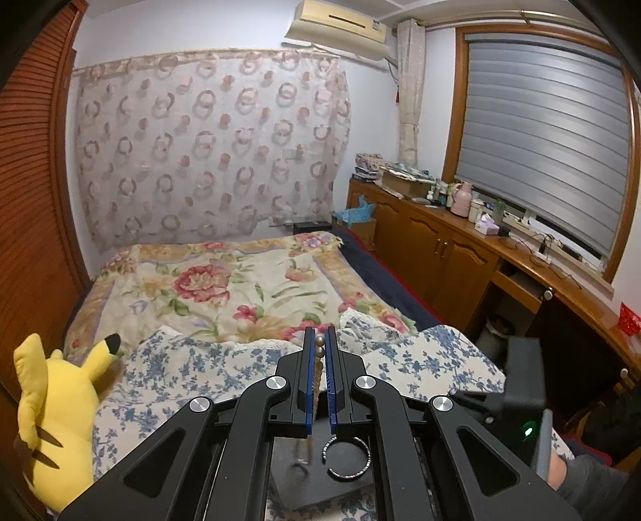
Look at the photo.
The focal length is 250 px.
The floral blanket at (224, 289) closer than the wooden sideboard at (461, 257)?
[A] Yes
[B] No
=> A
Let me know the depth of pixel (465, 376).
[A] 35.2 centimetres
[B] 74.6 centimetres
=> A
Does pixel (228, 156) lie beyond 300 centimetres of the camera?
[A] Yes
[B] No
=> B
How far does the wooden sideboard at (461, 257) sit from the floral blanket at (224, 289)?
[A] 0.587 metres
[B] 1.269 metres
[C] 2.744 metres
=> B
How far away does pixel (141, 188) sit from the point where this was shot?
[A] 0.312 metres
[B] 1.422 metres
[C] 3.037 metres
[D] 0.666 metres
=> B
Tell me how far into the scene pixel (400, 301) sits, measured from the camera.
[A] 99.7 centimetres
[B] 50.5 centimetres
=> A
